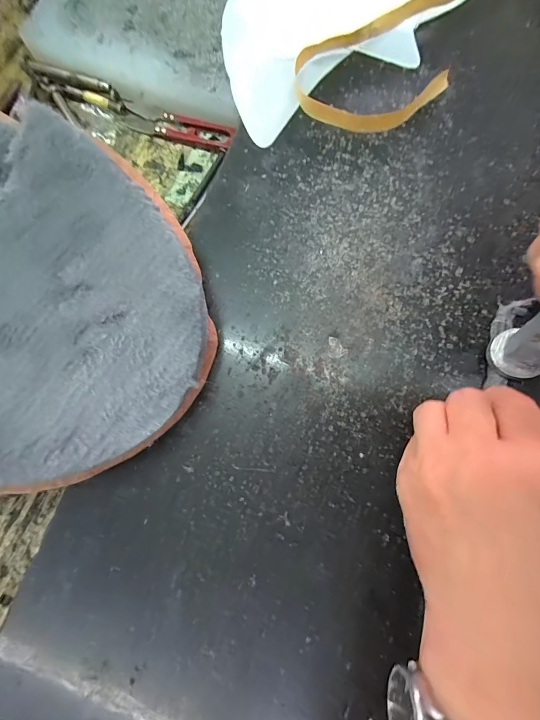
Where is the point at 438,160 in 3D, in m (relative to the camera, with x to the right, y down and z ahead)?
(0.122, -0.145, 0.230)

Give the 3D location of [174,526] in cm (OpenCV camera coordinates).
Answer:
(-5.5, 9.6, 18.5)

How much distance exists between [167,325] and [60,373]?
62 mm

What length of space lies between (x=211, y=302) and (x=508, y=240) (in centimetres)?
20.6

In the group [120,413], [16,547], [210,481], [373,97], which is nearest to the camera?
[120,413]

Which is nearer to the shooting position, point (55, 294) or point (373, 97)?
point (55, 294)

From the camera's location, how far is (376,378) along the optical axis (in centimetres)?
20.0

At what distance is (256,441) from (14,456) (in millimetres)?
124

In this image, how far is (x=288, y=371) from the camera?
203 millimetres

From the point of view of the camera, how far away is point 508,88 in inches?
9.48

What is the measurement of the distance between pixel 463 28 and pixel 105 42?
0.950 feet

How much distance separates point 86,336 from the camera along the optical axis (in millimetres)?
175

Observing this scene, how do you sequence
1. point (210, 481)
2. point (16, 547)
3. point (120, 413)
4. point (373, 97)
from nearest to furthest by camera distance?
point (120, 413) < point (210, 481) < point (16, 547) < point (373, 97)

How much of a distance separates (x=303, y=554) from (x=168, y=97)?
355 millimetres

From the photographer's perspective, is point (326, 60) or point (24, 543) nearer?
point (24, 543)

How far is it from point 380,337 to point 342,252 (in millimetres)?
65

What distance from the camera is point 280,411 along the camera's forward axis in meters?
0.198

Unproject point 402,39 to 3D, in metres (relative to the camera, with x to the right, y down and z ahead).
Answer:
(0.104, -0.251, 0.249)

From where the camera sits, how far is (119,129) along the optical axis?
280 millimetres

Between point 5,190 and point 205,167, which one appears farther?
point 205,167

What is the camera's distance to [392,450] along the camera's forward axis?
0.625ft

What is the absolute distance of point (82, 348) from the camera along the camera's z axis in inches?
6.83

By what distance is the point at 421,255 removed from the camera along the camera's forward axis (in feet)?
0.709
